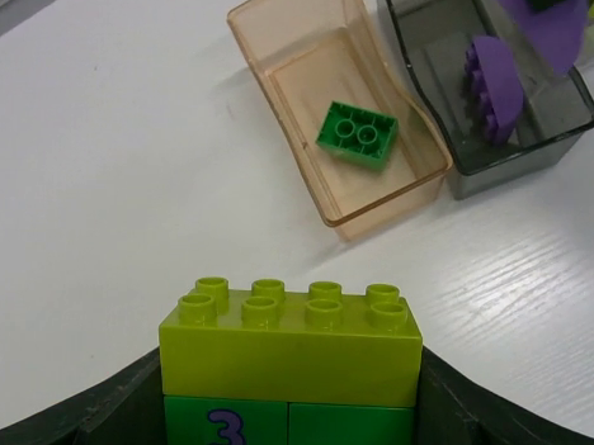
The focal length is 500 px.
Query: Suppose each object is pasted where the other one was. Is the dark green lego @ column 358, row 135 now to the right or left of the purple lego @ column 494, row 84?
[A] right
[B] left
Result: A
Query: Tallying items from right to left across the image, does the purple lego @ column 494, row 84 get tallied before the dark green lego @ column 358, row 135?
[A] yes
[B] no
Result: A
